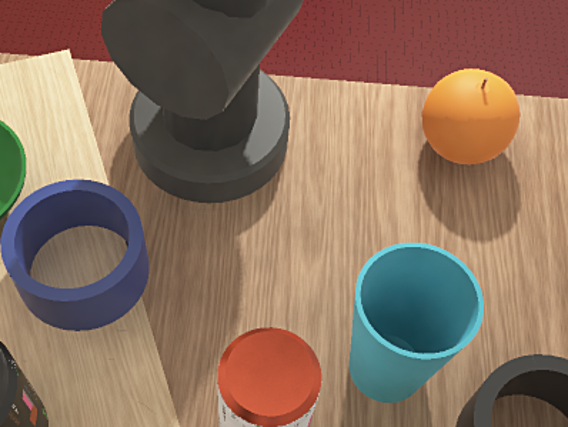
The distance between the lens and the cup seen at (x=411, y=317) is 52 cm.
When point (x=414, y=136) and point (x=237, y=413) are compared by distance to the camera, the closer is point (x=237, y=413).
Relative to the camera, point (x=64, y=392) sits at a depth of 51 cm.
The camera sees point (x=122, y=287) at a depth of 51 cm.
